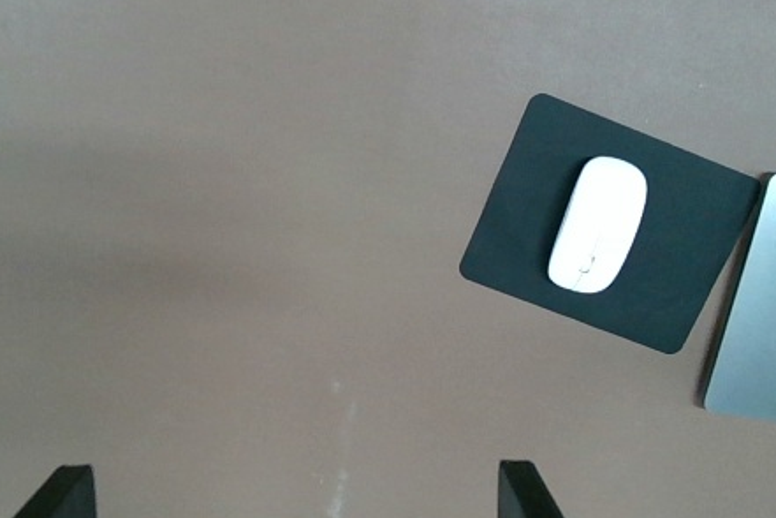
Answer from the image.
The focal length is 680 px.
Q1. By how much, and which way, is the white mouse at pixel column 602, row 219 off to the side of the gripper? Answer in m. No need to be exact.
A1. Right 0.21 meters

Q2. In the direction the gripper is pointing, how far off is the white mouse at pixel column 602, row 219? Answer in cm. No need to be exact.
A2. About 38 centimeters

